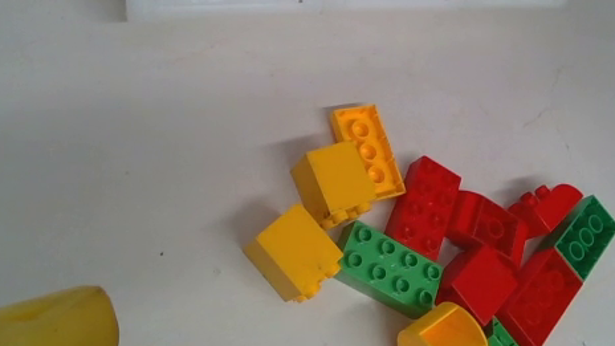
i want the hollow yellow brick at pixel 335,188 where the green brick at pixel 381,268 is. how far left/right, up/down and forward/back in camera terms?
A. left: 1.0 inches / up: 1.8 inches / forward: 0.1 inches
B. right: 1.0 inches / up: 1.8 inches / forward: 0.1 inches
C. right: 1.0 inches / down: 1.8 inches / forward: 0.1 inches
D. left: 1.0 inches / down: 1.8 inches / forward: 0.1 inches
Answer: C. right: 1.0 inches / down: 1.8 inches / forward: 0.1 inches
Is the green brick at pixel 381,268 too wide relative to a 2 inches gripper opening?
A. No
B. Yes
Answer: A. No
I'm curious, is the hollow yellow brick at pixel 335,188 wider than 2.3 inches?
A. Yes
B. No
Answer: B. No
